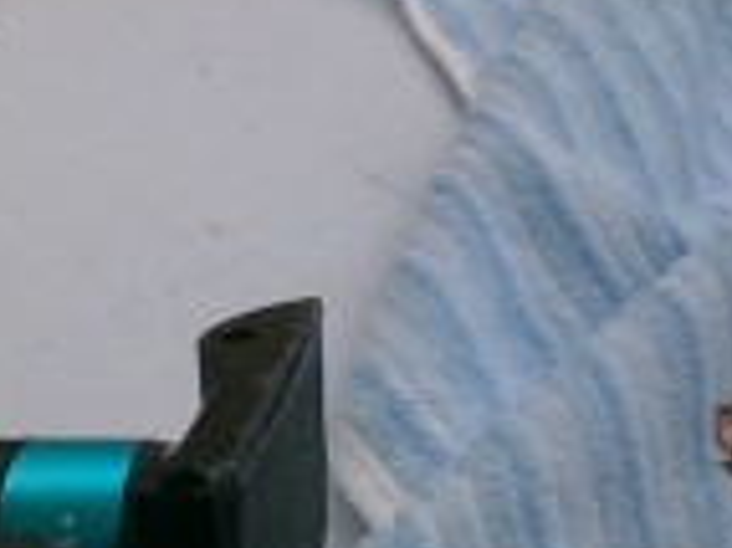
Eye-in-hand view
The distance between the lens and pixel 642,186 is 25cm.
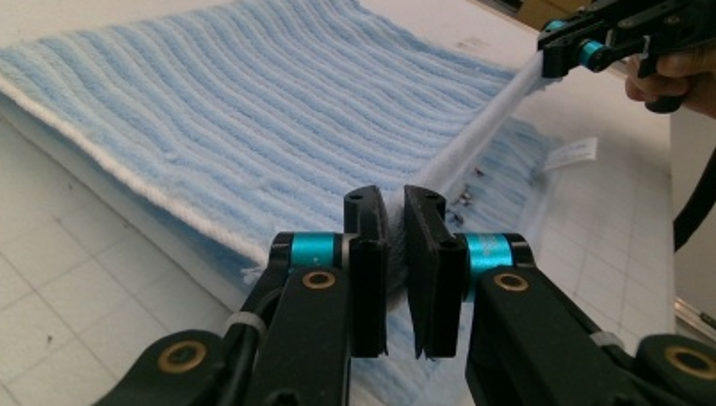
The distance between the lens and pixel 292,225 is 17cm.
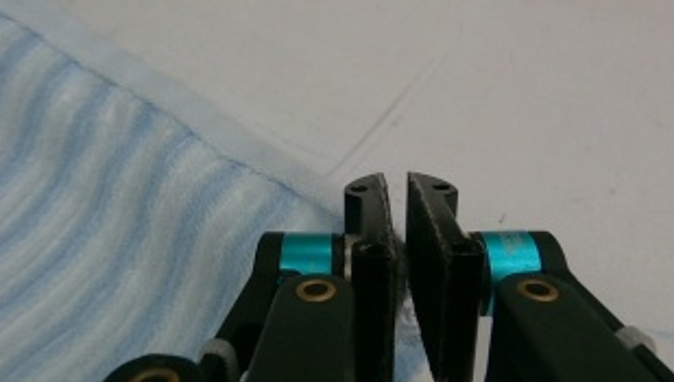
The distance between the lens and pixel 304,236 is 9cm.
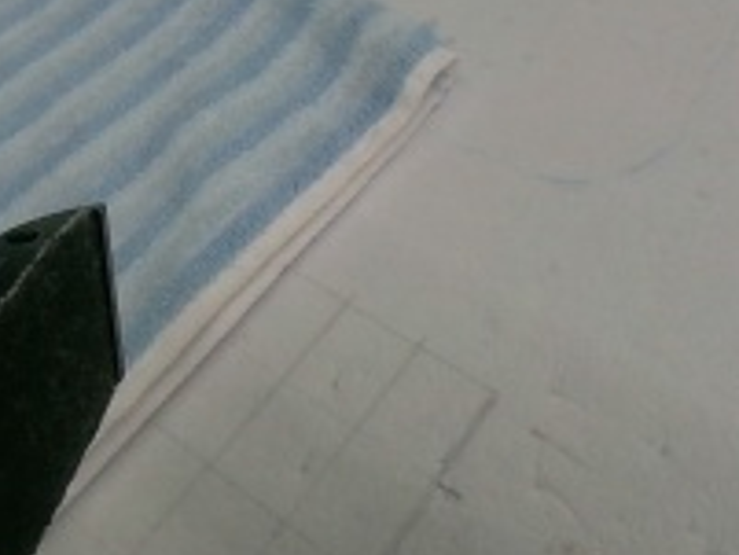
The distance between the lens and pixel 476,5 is 25cm.
